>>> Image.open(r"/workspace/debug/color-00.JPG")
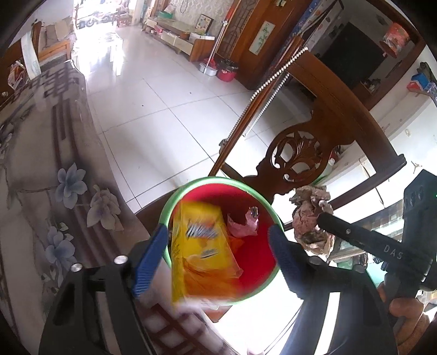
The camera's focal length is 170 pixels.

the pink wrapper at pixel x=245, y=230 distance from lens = 372 mm
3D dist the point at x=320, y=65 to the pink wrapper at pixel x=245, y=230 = 430 mm
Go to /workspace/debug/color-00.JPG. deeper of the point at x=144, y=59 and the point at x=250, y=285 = the point at x=144, y=59
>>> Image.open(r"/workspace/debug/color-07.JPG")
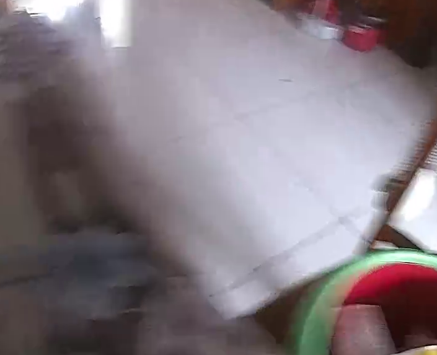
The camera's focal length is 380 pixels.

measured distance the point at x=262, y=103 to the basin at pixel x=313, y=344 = 1396 mm
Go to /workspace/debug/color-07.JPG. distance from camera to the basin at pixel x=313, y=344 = 247 mm
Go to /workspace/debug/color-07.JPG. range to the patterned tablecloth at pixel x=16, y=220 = 243 mm
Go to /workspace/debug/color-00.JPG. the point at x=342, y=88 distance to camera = 257 mm
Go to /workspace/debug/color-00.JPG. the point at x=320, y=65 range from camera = 257 mm
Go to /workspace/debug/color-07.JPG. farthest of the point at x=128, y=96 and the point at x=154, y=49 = the point at x=154, y=49
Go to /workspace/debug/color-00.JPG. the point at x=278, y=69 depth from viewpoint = 309 mm
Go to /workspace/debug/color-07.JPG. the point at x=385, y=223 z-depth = 546 mm
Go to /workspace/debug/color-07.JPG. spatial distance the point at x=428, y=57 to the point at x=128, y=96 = 1658 mm
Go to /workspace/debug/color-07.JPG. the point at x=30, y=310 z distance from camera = 200 mm
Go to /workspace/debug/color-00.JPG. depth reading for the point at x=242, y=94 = 1778 mm
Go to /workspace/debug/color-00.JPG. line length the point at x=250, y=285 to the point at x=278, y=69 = 475 mm
